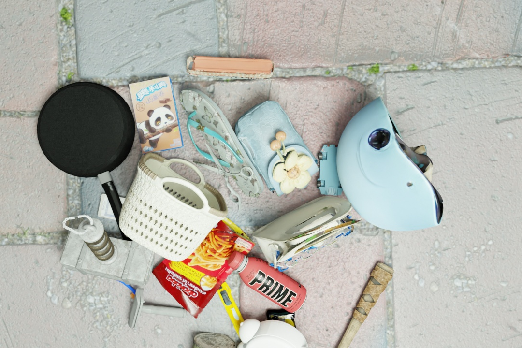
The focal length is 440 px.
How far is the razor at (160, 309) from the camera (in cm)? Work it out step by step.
Edges: (130, 311), (185, 311)
True size across the line of sight: about 11.7 cm
Apparent size = 185 - 130 = 55 px
Depth = focal length * true size / apparent size = 440 * 11.7 / 55 = 93.6 cm
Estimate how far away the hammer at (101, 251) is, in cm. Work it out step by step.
Edges: (63, 226), (154, 254)
True size across the line of sight: about 17.3 cm
Apparent size = sqrt((154 - 63)^2 + (254 - 226)^2) = 95 px
Depth = focal length * true size / apparent size = 440 * 17.3 / 95 = 80.1 cm
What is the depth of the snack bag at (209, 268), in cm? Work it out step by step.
Edges: (241, 230), (174, 298)
True size across the line of sight: about 20.4 cm
Apparent size = sqrt((241 - 174)^2 + (298 - 230)^2) = 95 px
Depth = focal length * true size / apparent size = 440 * 20.4 / 95 = 94.5 cm
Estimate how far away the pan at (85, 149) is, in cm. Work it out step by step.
Edges: (116, 92), (116, 221)
True size across the line of sight: about 27.0 cm
Apparent size = 221 - 92 = 129 px
Depth = focal length * true size / apparent size = 440 * 27.0 / 129 = 92.1 cm
